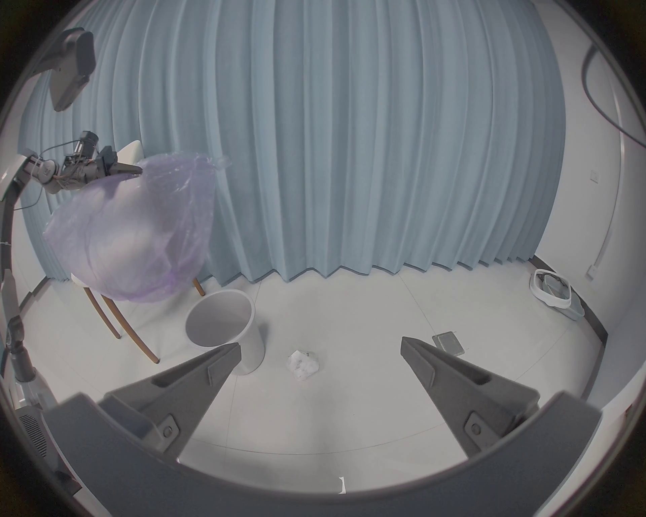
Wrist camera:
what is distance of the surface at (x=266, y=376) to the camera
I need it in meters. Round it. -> about 0.50 m
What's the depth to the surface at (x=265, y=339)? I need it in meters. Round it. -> about 0.62 m
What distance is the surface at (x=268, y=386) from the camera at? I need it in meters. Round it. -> about 0.48 m
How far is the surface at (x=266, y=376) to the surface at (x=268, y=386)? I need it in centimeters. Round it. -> about 4 cm
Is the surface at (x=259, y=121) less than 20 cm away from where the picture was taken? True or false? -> false
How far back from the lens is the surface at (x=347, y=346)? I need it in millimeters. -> about 595 mm
